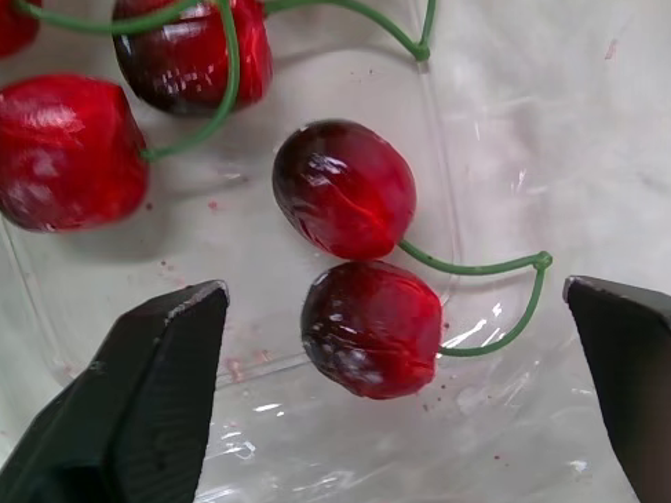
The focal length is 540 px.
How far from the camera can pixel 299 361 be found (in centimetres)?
13.8

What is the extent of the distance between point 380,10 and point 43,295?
10.3 centimetres

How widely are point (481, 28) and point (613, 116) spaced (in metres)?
0.042

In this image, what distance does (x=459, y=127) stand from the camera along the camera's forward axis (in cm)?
13.3

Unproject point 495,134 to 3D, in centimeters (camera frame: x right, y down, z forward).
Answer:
(4.0, -2.9, 13.4)

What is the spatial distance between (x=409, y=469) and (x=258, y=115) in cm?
9.9

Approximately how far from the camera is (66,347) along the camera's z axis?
0.130 m

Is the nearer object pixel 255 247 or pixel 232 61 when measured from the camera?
pixel 232 61

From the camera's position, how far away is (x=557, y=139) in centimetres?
13.5

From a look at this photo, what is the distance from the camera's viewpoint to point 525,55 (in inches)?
5.17

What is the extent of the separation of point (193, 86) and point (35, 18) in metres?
0.034

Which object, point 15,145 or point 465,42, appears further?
point 465,42

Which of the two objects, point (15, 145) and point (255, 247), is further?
point (255, 247)

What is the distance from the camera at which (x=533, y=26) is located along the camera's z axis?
13.1cm

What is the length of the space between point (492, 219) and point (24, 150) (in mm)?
105

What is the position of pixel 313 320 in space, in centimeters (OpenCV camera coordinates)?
(-0.5, 1.5, 11.9)

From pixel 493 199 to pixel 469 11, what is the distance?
46 mm

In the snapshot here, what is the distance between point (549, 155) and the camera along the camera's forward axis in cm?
13.5

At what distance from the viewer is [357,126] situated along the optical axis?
0.115 metres

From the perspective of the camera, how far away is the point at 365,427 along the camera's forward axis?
140 mm

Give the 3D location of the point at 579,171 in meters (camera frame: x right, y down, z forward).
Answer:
(0.063, -0.021, 0.136)
